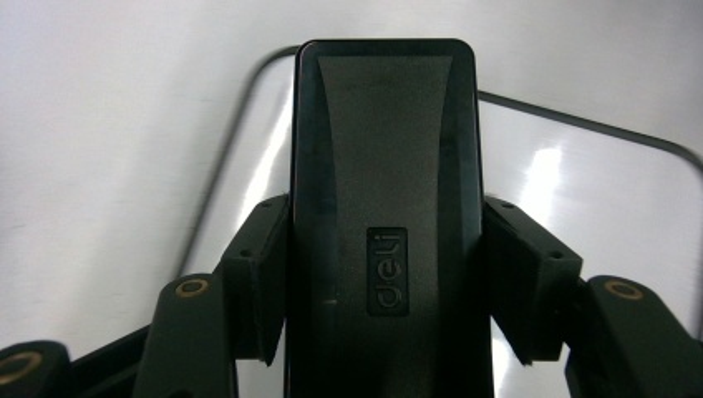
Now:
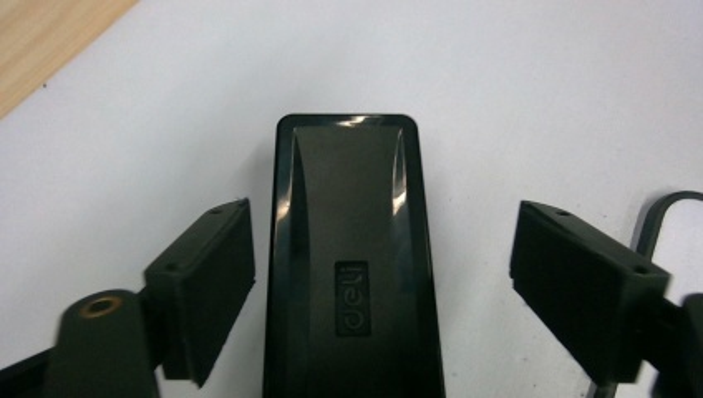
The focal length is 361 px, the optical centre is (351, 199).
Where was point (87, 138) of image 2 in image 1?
out of view
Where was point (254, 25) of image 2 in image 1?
out of view
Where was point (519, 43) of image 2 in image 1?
out of view
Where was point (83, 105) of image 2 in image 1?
out of view
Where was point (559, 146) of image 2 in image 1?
[174, 37]
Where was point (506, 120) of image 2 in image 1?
[117, 24]
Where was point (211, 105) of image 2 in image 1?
out of view
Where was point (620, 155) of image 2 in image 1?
[242, 26]
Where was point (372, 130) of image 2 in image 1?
moved
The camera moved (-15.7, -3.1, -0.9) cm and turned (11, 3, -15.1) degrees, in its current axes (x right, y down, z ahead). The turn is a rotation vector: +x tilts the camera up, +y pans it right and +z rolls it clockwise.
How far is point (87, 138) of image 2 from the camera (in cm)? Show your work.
Match in image 1: out of view, so can't triangulate
Estimated depth ≈ 15.1 cm
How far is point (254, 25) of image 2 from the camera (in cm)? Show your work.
Match in image 1: out of view, so can't triangulate
Estimated depth ≈ 17.6 cm
